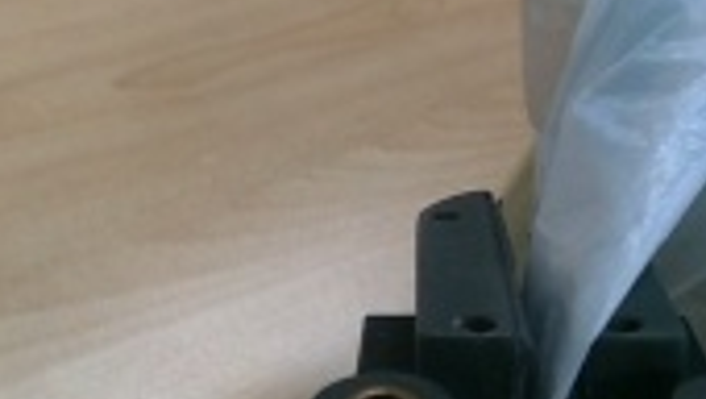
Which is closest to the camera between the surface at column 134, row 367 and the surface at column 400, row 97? surface at column 134, row 367
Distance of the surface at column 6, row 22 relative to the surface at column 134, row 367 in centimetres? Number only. 12.5
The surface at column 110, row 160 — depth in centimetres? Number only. 29.0
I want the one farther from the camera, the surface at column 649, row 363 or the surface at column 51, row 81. surface at column 51, row 81
